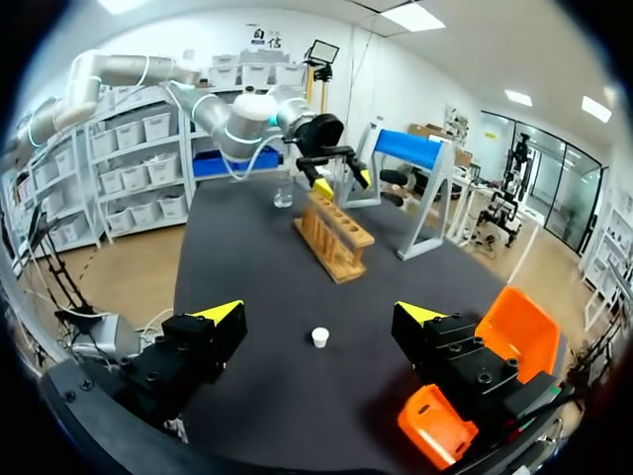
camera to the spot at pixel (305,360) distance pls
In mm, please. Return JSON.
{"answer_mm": 242}
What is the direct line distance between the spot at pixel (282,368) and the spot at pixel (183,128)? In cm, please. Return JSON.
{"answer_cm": 199.9}
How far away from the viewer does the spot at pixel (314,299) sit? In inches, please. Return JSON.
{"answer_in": 13.5}
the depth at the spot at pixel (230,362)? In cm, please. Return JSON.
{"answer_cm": 22.3}
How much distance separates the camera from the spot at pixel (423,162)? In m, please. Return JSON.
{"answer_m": 0.404}
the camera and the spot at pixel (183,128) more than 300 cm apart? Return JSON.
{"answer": false}
